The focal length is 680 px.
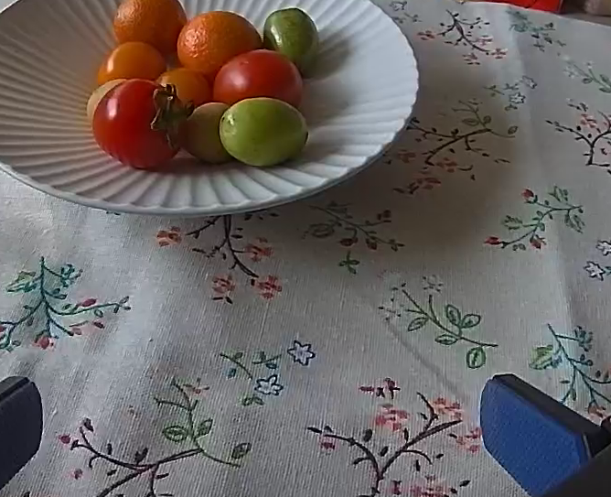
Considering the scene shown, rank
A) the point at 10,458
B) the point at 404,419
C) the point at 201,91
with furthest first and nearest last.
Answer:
1. the point at 201,91
2. the point at 404,419
3. the point at 10,458

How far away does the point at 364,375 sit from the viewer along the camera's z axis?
224mm

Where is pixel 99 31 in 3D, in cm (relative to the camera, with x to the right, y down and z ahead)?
(-10.4, -11.0, 32.2)

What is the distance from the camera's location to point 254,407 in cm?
21.2

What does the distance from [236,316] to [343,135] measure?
0.09m

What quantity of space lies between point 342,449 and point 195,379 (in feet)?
0.17

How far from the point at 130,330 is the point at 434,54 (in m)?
0.23

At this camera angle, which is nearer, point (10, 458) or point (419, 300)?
point (10, 458)

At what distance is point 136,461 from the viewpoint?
19.6cm

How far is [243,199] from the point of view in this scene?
22.8 cm

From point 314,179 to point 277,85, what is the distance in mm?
56

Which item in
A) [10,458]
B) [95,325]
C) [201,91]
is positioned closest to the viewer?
[10,458]

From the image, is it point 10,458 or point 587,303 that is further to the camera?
point 587,303

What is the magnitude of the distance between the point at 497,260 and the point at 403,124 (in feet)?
0.21

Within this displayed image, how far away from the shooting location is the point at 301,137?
25.3 centimetres

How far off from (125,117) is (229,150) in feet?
0.13

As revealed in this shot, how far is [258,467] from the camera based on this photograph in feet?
0.65

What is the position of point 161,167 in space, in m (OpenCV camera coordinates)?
(-0.057, -0.032, 0.264)

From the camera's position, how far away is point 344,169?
0.24 meters

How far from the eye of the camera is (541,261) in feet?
0.85

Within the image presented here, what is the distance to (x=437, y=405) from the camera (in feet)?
0.71

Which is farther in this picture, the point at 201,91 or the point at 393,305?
the point at 201,91

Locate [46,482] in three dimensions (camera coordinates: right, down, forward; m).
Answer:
(-0.079, 0.073, 0.191)
